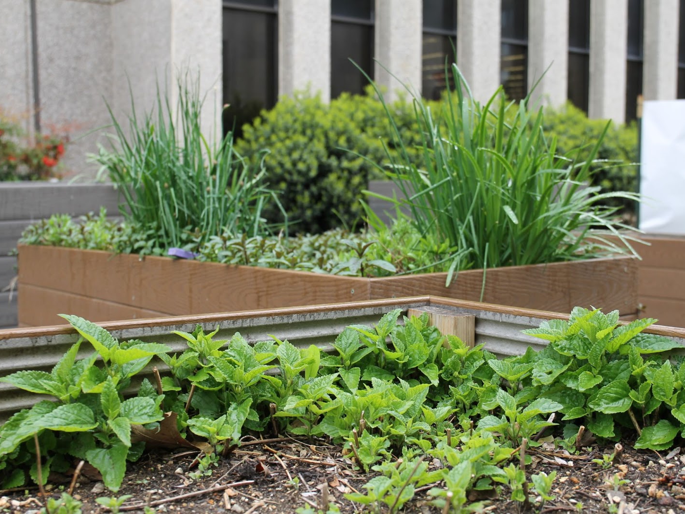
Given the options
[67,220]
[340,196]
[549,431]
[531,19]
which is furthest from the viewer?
[531,19]

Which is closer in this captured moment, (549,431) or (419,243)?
(549,431)

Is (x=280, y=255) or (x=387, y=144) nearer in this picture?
(x=280, y=255)

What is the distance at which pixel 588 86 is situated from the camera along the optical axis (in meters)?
13.6

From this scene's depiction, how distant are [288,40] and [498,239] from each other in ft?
23.4

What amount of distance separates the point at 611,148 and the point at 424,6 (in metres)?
3.46

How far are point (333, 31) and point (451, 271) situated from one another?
27.4ft

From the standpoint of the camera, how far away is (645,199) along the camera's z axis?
4.95 meters

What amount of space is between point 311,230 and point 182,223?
466cm

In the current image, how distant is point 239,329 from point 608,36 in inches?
503

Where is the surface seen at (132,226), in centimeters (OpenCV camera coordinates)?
(-106, -15, 385)

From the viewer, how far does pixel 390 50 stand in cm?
1037

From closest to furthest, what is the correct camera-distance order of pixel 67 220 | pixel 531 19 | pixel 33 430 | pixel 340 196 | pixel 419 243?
pixel 33 430 → pixel 419 243 → pixel 67 220 → pixel 340 196 → pixel 531 19

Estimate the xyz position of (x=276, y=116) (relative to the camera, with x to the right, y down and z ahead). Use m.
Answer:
(-0.75, -1.60, 8.71)

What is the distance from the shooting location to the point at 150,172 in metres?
3.73

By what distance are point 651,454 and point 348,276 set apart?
129 centimetres

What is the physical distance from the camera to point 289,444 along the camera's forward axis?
71.7 inches

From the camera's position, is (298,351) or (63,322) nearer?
(298,351)

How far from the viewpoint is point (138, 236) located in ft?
12.1

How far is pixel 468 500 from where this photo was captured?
1.48 meters

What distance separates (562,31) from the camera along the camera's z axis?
12.5m

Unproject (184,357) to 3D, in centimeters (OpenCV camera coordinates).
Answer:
(-37, 24, 180)

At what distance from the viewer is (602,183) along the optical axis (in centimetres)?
1072
